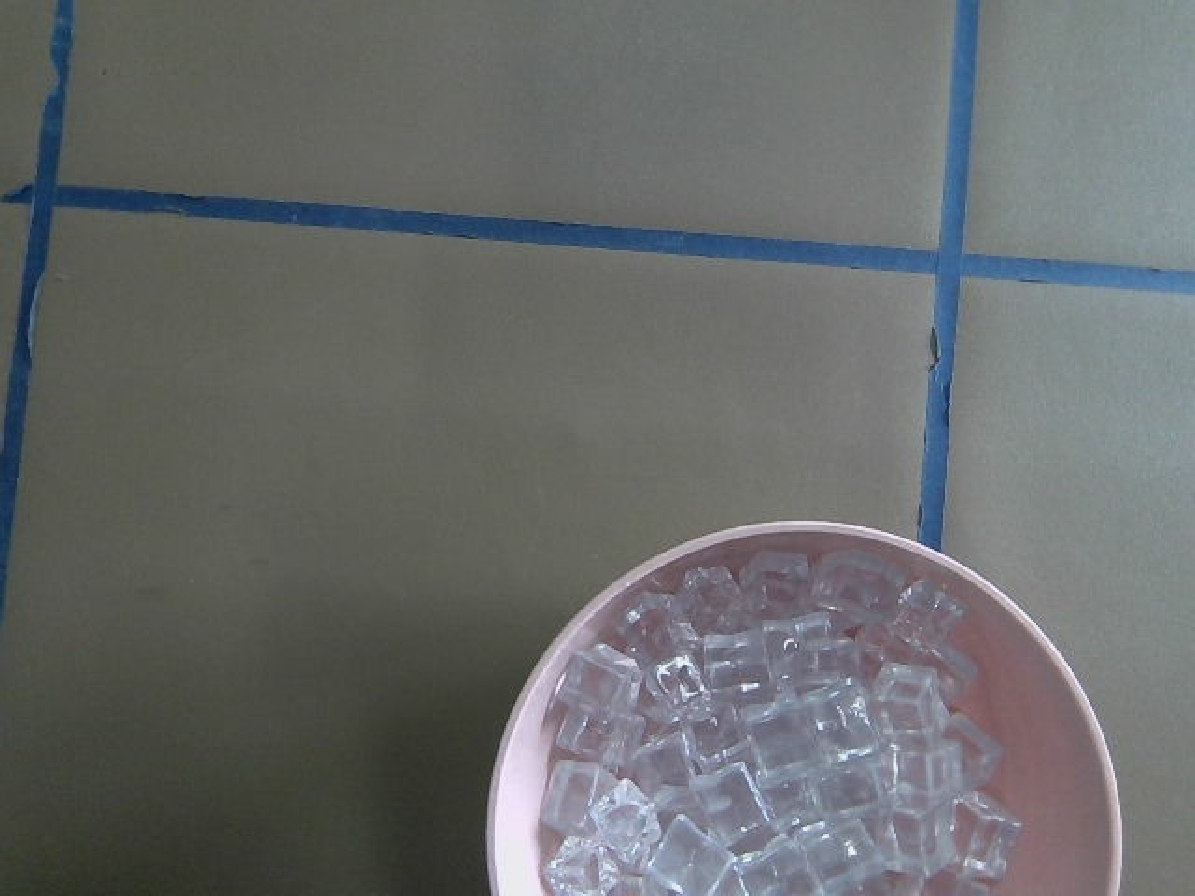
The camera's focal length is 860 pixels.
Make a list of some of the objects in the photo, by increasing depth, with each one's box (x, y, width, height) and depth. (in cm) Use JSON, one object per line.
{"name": "pink bowl", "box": [487, 521, 635, 375], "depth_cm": 29.7}
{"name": "clear plastic cube", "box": [646, 816, 88, 80], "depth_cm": 30.7}
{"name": "clear plastic cube", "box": [891, 581, 74, 67], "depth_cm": 30.8}
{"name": "clear plastic cube", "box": [872, 663, 75, 86], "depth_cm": 30.9}
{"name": "clear plastic cube", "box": [810, 756, 77, 65], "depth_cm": 31.3}
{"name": "clear plastic cube", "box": [803, 685, 76, 78], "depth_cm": 31.4}
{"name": "clear plastic cube", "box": [693, 763, 76, 88], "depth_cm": 31.5}
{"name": "clear plastic cube", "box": [743, 700, 77, 75], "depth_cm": 31.6}
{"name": "clear plastic cube", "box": [954, 791, 69, 90], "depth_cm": 31.7}
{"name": "clear plastic cube", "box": [590, 780, 71, 88], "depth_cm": 31.7}
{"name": "clear plastic cube", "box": [556, 644, 86, 71], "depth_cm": 32.2}
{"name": "clear plastic cube", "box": [682, 704, 69, 69], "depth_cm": 32.2}
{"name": "clear plastic cube", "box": [943, 713, 62, 77], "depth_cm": 32.3}
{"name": "clear plastic cube", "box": [704, 627, 65, 73], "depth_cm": 32.4}
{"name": "clear plastic cube", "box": [629, 732, 67, 65], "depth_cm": 32.5}
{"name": "clear plastic cube", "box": [541, 760, 75, 76], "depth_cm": 32.5}
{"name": "clear plastic cube", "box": [644, 653, 69, 69], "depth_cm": 32.5}
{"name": "clear plastic cube", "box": [556, 707, 90, 62], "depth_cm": 32.8}

